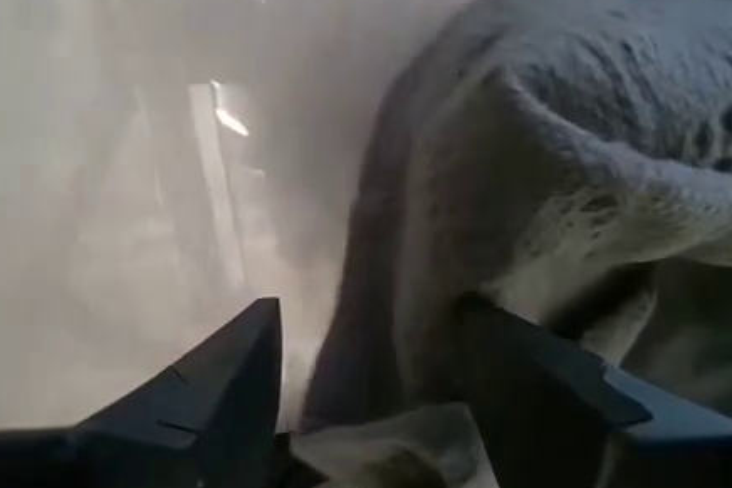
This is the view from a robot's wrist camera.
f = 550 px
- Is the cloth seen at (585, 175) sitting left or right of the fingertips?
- Right!
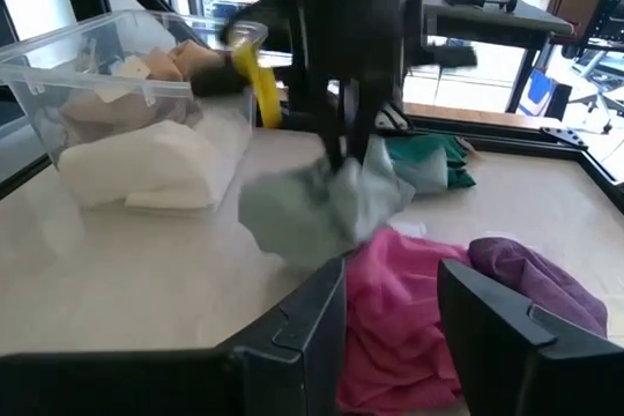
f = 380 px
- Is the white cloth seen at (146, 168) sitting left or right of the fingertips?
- Left!
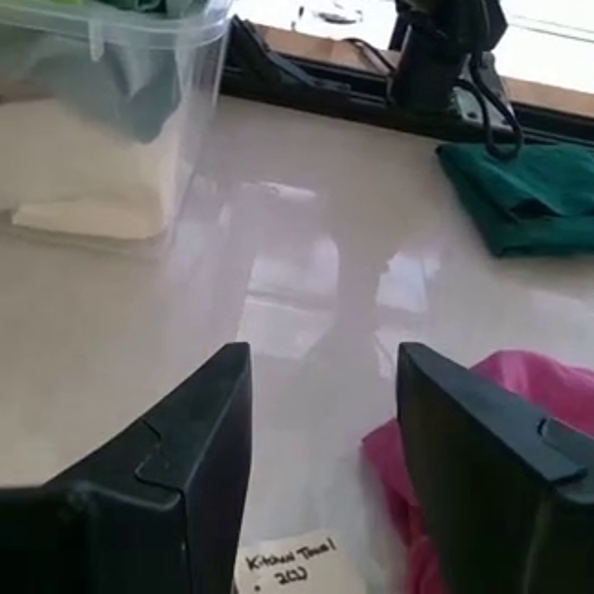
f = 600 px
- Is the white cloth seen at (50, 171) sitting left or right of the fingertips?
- Left!
